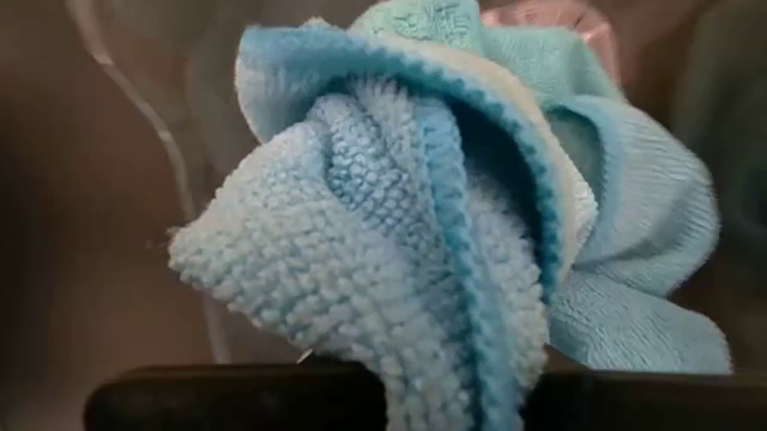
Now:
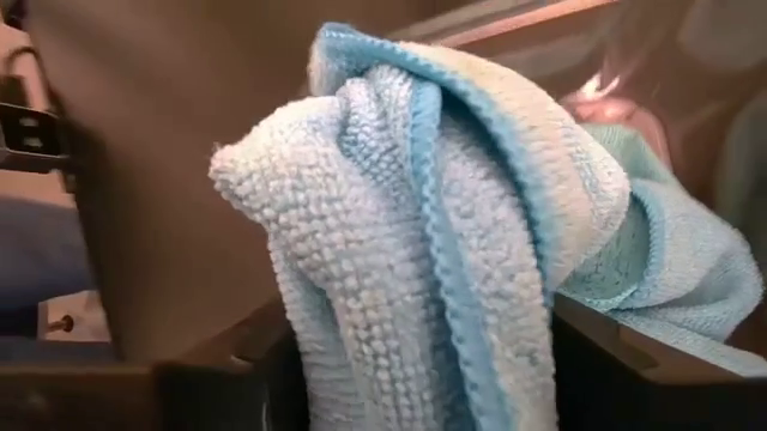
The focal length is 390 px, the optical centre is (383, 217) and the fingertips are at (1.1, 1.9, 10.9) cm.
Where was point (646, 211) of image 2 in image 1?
[598, 135]
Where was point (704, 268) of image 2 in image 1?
[660, 208]
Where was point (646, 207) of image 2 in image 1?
[598, 130]
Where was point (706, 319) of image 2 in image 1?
[657, 273]
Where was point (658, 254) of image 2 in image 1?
[613, 190]
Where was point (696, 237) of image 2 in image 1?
[654, 169]
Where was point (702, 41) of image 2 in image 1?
out of view
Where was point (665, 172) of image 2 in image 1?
[614, 87]
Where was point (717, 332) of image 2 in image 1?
[665, 288]
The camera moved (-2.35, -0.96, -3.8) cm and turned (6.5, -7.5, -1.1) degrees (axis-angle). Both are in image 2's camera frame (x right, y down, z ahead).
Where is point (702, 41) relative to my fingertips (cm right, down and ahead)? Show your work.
Same point in image 1: out of view, so can't triangulate
Estimated depth ≈ 19.9 cm
Right of the camera ≈ 16.5 cm
Down from the camera ≈ -9.1 cm
Offset = (right, down, depth) - fingertips = (16.5, -9.1, 19.9) - (1.1, 1.9, 10.9) = (15.4, -11.0, 9.0) cm
Would the fingertips close on that exact spot? no
